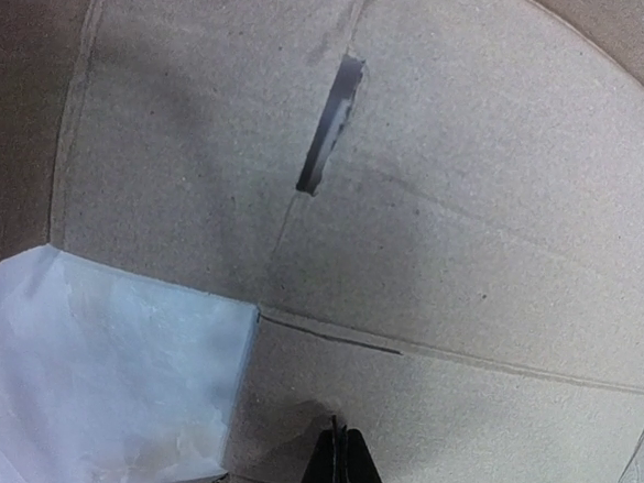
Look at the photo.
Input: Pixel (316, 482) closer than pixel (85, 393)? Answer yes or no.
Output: Yes
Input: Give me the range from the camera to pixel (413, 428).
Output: 101mm
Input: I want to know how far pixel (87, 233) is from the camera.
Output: 86mm
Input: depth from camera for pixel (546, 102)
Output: 102mm
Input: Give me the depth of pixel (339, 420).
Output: 98mm
